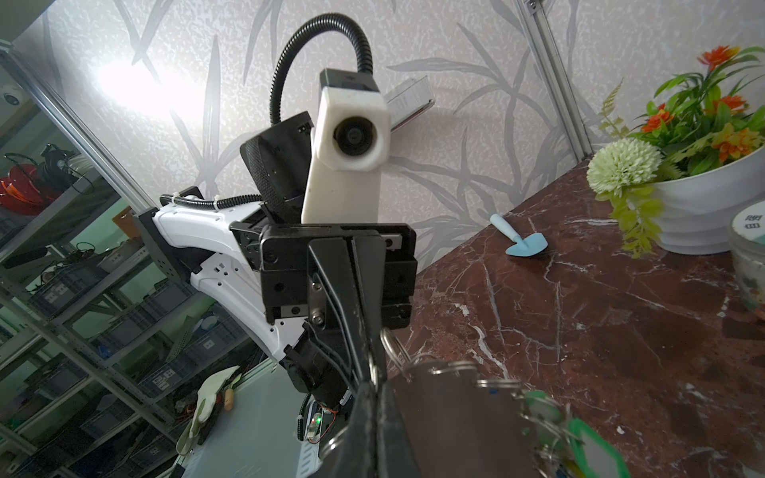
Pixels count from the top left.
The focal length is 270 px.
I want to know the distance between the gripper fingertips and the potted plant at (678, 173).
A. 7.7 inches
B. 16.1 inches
B. 16.1 inches
